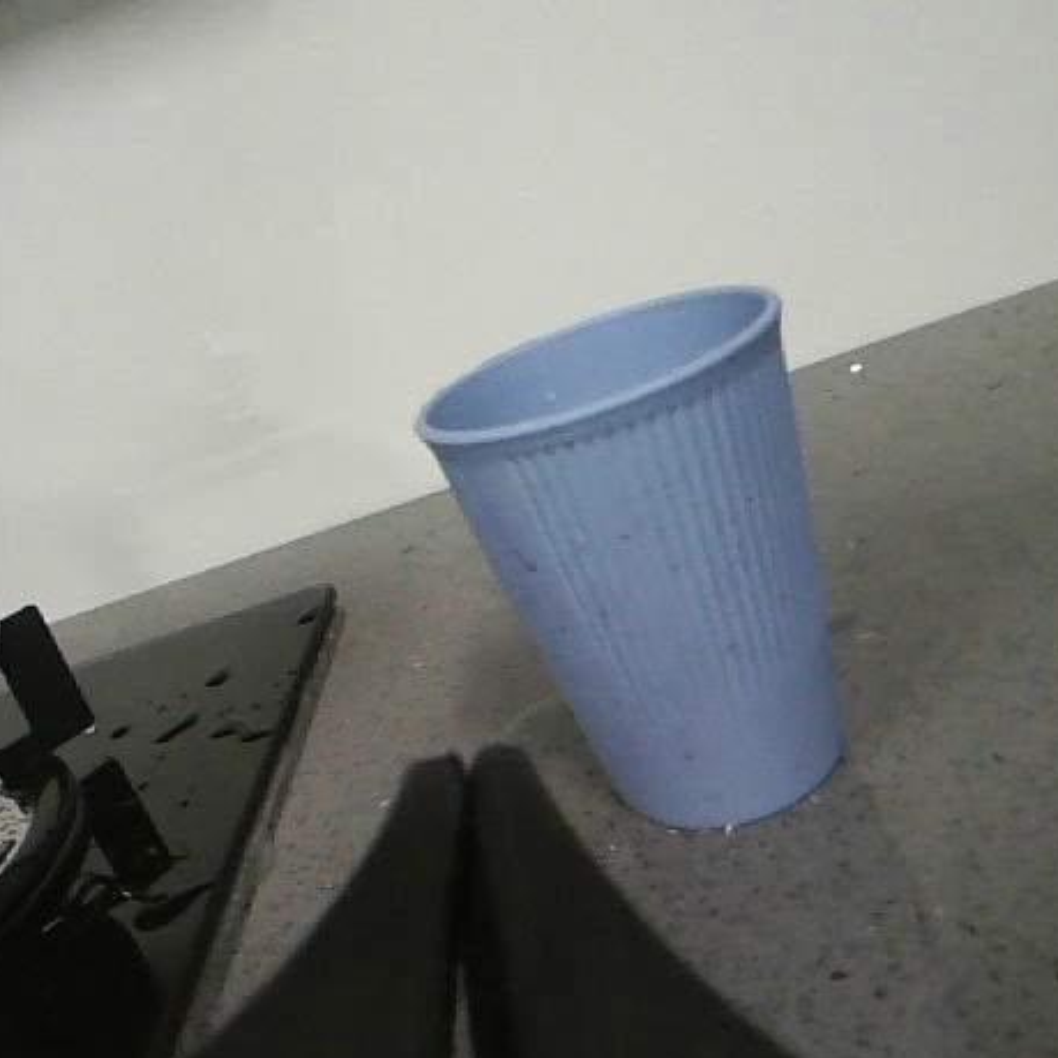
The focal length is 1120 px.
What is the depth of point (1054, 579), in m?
0.301
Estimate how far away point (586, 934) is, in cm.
7.8
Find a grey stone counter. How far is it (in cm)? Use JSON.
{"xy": [1017, 694], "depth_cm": 26.1}
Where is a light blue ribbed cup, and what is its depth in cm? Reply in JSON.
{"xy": [648, 579], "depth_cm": 22.4}
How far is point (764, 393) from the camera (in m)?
0.220
